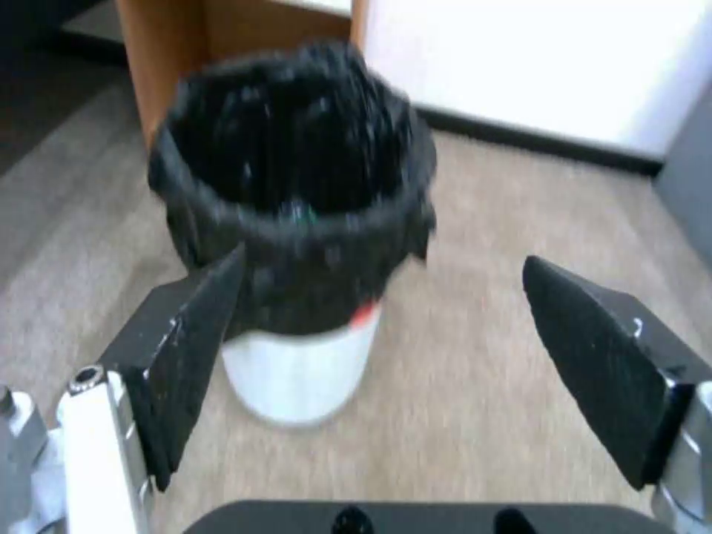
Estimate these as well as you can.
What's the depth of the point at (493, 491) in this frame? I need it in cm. ~45.6 cm
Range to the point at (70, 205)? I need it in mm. ~634 mm
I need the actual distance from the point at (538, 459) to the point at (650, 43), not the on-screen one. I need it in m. ~0.830 m
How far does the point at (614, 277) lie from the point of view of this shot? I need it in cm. ~73.7 cm
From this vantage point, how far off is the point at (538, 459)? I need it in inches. ~19.2 in
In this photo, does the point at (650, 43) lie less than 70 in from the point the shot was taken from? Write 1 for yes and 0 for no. 1
